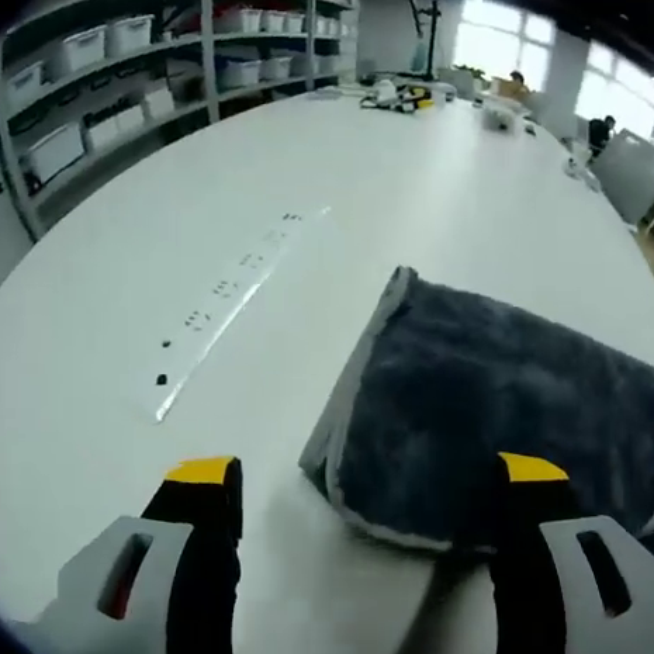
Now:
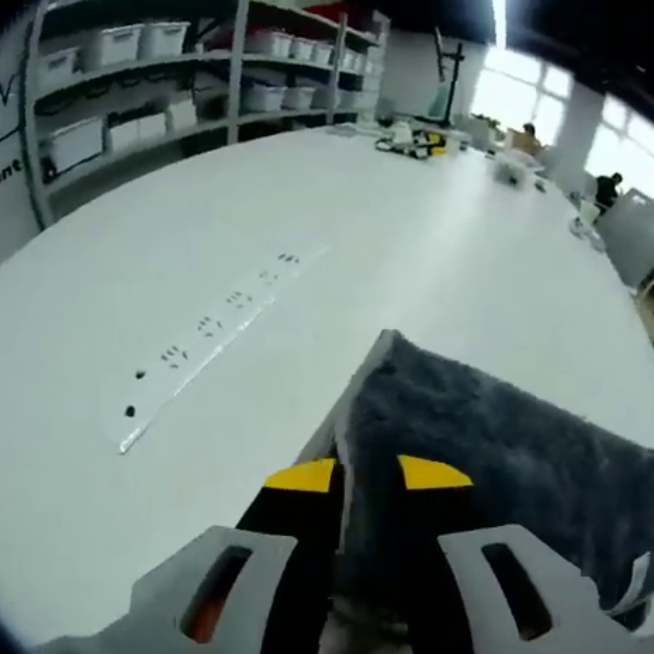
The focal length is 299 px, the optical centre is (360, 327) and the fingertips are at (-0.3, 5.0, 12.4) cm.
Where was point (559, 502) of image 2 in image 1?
[581, 418]
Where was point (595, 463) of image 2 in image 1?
[611, 383]
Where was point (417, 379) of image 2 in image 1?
[431, 311]
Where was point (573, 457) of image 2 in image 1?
[589, 376]
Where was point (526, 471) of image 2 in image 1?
[546, 389]
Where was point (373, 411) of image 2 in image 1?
[394, 343]
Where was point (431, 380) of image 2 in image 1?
[444, 311]
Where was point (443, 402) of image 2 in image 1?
[458, 331]
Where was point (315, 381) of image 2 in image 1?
[336, 324]
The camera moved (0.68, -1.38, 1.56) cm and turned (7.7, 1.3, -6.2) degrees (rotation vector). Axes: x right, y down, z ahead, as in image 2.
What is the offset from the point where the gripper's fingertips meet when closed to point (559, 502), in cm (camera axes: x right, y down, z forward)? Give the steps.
Match in image 1: (581, 418)
Lens distortion: too large to triangulate
Depth ≈ 14.1 cm
Right of the camera ≈ 13.3 cm
Down from the camera ≈ 11.7 cm
Offset = (right, down, depth) - fingertips = (13.3, 11.7, 14.1) - (-0.3, 5.0, 12.4) = (13.6, 6.7, 1.7) cm
Between the fingers? no
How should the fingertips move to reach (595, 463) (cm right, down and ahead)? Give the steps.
Match in image 1: (611, 383)
Lens distortion: too large to triangulate
Depth ≈ 16.6 cm
Right of the camera ≈ 19.0 cm
Down from the camera ≈ 11.0 cm
Offset = (right, down, depth) - fingertips = (19.0, 11.0, 16.6) - (-0.3, 5.0, 12.4) = (19.3, 6.0, 4.2) cm
Between the fingers? no
